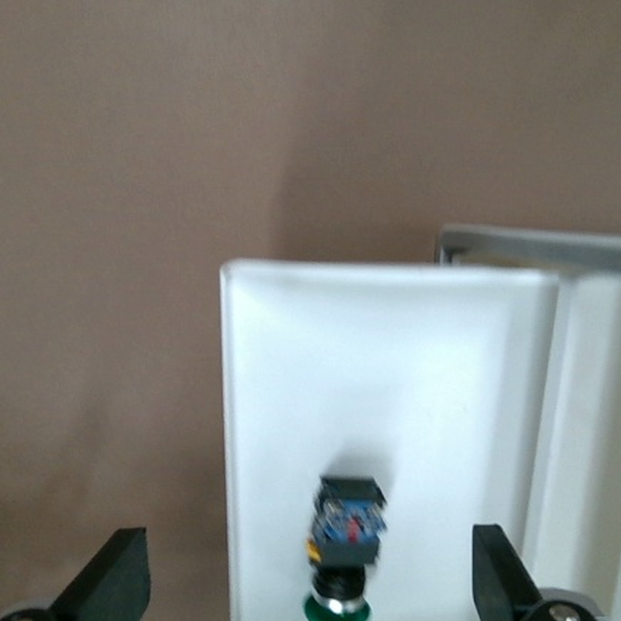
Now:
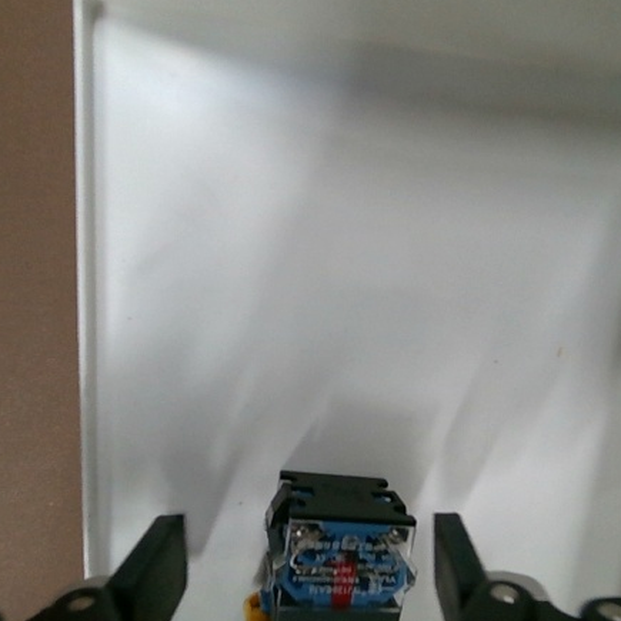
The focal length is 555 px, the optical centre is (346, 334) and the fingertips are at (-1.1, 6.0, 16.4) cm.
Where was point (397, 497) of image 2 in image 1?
[378, 486]
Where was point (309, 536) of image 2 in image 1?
[335, 507]
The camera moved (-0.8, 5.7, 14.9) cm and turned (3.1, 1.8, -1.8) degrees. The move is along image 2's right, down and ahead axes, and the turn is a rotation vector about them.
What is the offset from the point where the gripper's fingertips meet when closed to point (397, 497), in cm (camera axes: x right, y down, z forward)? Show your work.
In image 1: (378, 486)
Lens distortion: small
With the camera's turn undone = (378, 486) rotated by (-3.1, -1.8, 1.8) degrees = (356, 519)
Disparity in x = 356 - 397 = -41 px
Pixels from centre = 356 - 346 = 10 px
Depth = (focal length * move right - pixels from centre * move ahead) / disparity = (555 * (-0.8) - 10 * 14.9) / (-41) = (-444 - 149) / (-41) = -593 / (-41) = 14.5 cm
Right of the camera = (x - centre x) * depth / focal length = (397 - 346) * 14.5 / 555 = 1.3 cm
Down from the camera = (y - centre y) * depth / focal length = (497 - 334) * 14.5 / 555 = 4.3 cm
Offset = (right, down, depth) - fingertips = (1.3, 4.3, 14.5) - (-1.1, 6.0, 16.4) = (2.4, -1.7, -1.9) cm
Would the fingertips close on that exact spot? no
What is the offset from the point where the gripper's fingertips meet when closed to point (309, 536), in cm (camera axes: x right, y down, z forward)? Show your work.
In image 1: (335, 507)
Lens distortion: small
With the camera's turn undone = (335, 507) rotated by (-3.1, -1.8, 1.8) degrees = (311, 540)
Disparity in y = 540 - 536 = 4 px, too small to triangulate
Depth ≈ 13.3 cm
Right of the camera = (x - centre x) * depth / focal length = (309 - 346) * 13.3 / 555 = -0.9 cm
Down from the camera = (y - centre y) * depth / focal length = (536 - 334) * 13.3 / 555 = 4.8 cm
Offset = (right, down, depth) - fingertips = (-0.9, 4.8, 13.3) - (-1.1, 6.0, 16.4) = (0.2, -1.2, -3.1) cm
Would the fingertips close on that exact spot? maybe
